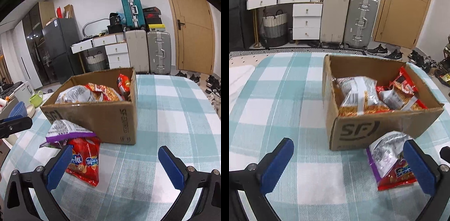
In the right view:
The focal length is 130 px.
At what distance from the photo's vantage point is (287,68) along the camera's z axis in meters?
0.38

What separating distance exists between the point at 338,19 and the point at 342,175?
1577 mm

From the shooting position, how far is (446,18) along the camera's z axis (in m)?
1.15

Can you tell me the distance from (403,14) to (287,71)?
2.25 meters

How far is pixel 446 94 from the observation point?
933 millimetres

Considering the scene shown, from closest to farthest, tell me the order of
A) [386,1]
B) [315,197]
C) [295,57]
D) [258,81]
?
1. [315,197]
2. [258,81]
3. [295,57]
4. [386,1]

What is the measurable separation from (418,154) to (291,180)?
187mm

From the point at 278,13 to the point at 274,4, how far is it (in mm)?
508

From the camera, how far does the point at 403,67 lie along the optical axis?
273 millimetres

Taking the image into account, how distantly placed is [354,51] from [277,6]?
137.3 cm

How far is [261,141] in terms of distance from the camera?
0.22 m

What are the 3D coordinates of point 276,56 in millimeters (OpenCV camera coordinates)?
(-242, -198, 424)

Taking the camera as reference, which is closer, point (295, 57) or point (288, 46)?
point (295, 57)

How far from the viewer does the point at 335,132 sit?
0.564ft

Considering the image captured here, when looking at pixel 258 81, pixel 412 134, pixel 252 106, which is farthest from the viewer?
pixel 258 81

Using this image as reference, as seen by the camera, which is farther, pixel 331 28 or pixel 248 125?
pixel 331 28

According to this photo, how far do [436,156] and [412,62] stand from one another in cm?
169.5

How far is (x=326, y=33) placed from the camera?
4.588 feet

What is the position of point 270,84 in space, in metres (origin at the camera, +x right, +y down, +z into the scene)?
(-0.192, -0.068, 0.321)

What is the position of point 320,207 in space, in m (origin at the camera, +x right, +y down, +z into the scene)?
(-0.030, 0.147, 0.158)

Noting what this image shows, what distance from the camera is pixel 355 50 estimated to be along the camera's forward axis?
154.5 centimetres

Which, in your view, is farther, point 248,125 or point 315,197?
point 248,125

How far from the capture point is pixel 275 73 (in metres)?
0.35
